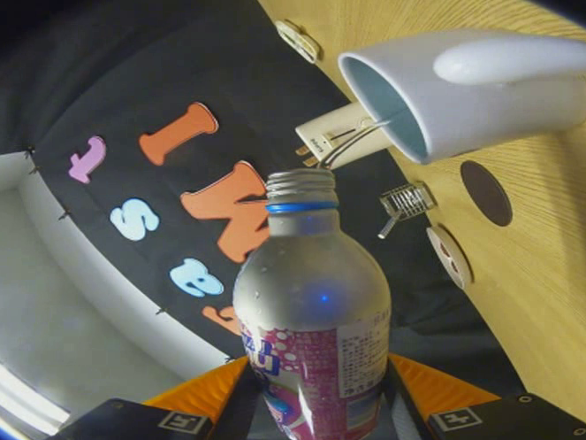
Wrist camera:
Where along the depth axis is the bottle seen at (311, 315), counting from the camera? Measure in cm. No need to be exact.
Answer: Approximately 9 cm
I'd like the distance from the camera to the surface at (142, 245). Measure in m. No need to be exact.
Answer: Approximately 1.11 m
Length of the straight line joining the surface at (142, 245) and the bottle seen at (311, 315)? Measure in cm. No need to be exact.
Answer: Approximately 120 cm
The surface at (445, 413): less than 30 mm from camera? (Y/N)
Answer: N
